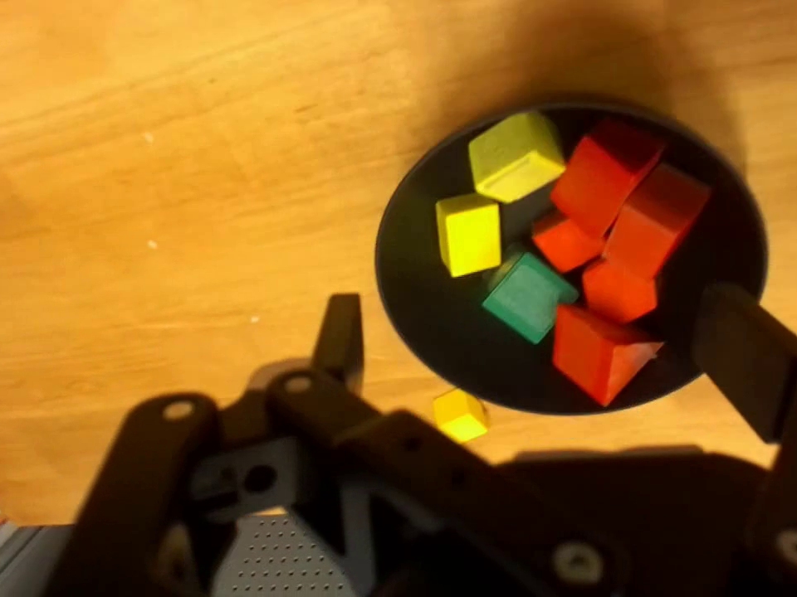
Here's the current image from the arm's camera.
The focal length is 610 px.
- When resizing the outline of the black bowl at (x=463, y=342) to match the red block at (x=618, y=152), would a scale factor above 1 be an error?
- Yes
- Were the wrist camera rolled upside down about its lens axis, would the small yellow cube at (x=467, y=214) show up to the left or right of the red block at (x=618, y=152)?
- Right
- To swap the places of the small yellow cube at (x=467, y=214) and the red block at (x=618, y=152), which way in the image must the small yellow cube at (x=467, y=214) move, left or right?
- Right
